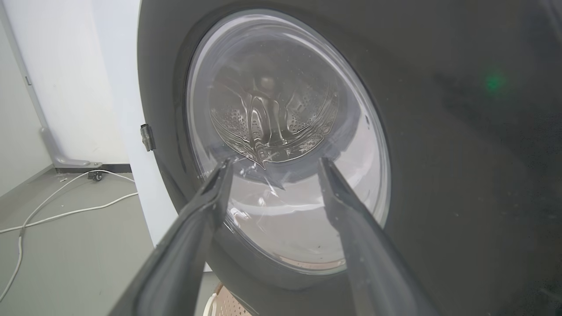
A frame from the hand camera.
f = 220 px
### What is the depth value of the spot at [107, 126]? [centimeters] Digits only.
97.3

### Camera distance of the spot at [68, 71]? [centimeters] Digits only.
84.9

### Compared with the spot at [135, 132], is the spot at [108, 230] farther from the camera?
yes

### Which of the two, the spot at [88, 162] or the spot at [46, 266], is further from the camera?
spot at [88, 162]

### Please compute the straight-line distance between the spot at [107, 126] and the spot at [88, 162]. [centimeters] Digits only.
22.7

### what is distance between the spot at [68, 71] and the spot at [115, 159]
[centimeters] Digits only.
42.9

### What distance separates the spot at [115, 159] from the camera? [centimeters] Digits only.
105.4

